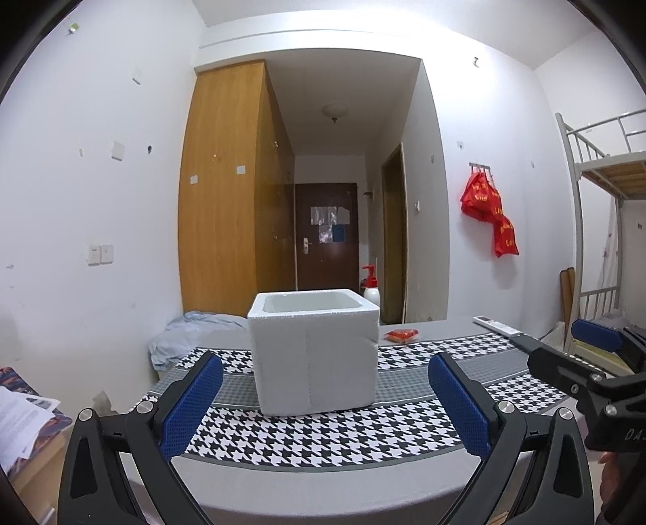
1. If the remote were pushed sideways toward the image's nearest edge, would it go right or left?
Right
2. Which way should the camera pan to bring the light blue cloth at <185, 332> to the centre of the view, left or right?
Left
